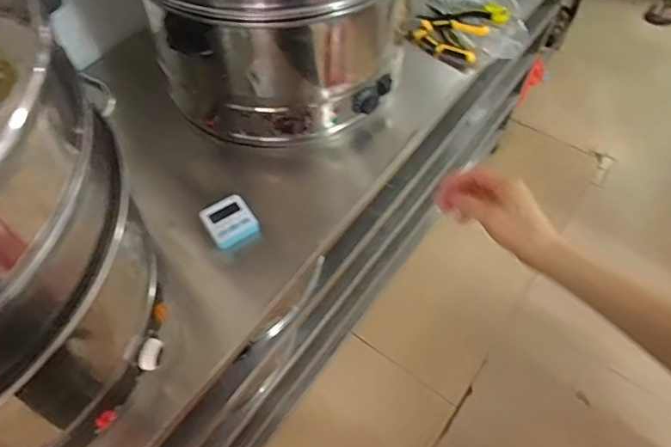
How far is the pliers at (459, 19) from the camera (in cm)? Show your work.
Edges: (421, 27), (509, 11)
True size across the line of sight: about 19.0 cm
Size in pixels = sqrt((509 - 421)^2 + (27 - 11)^2) = 89 px
Focal length: about 520 px
Depth = focal length * true size / size in pixels = 520 * 19.0 / 89 = 111.0 cm
